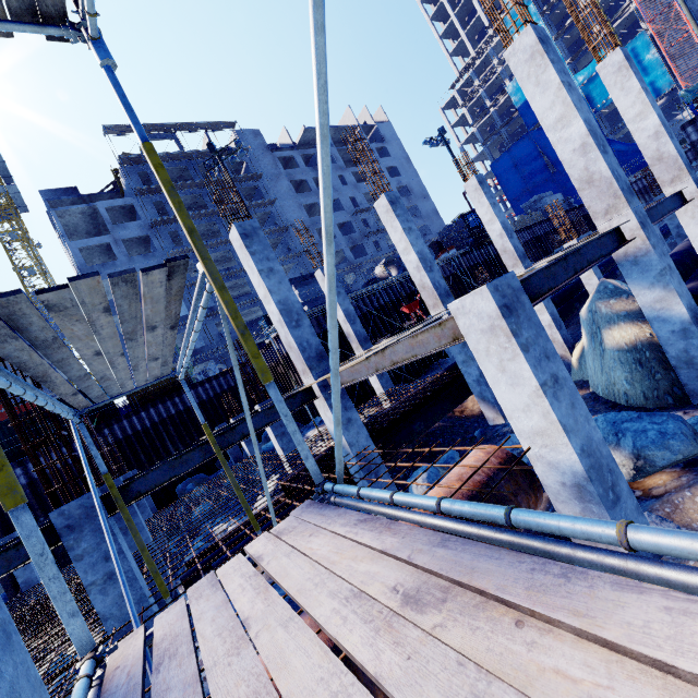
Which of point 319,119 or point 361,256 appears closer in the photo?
point 319,119

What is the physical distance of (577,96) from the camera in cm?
677

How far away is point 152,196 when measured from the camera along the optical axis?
40969 mm

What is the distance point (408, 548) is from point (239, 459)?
840 inches

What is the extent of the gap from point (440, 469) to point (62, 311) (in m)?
10.3

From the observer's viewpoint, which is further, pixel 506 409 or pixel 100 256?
pixel 100 256

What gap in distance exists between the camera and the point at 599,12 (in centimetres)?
957

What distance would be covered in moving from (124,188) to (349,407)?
47.5m

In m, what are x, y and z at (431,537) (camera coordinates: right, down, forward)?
(0.33, 0.76, 1.41)

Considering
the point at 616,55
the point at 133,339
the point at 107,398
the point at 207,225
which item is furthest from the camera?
the point at 207,225

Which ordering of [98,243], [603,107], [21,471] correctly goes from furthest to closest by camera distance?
[603,107]
[98,243]
[21,471]

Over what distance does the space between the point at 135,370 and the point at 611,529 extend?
5158 millimetres

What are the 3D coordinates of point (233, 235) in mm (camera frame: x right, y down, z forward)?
(-2748, -2722, 8336)

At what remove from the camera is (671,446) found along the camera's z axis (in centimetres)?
512

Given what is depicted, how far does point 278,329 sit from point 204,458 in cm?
329

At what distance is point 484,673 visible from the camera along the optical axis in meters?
0.81

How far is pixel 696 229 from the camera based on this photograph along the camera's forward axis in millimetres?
9500

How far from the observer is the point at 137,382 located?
536 cm

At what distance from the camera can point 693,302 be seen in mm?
6734

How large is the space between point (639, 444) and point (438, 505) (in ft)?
18.7

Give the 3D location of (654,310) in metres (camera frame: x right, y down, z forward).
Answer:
(5.98, -0.76, 6.82)

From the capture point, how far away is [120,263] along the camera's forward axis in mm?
37438

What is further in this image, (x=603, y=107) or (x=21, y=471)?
(x=603, y=107)
